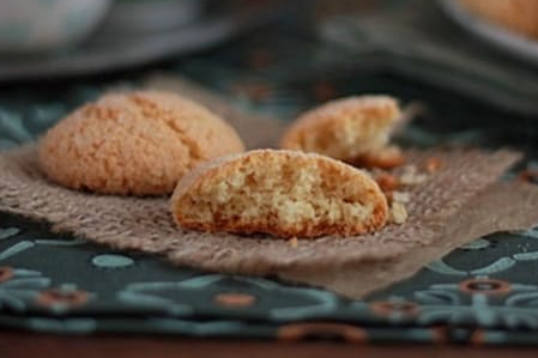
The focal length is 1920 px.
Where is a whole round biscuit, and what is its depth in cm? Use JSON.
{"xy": [134, 144], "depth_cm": 56.5}
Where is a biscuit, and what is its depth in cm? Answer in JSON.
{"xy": [279, 196], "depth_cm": 53.8}
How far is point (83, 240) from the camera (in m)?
0.538
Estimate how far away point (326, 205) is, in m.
0.539
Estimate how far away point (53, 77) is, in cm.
66.9
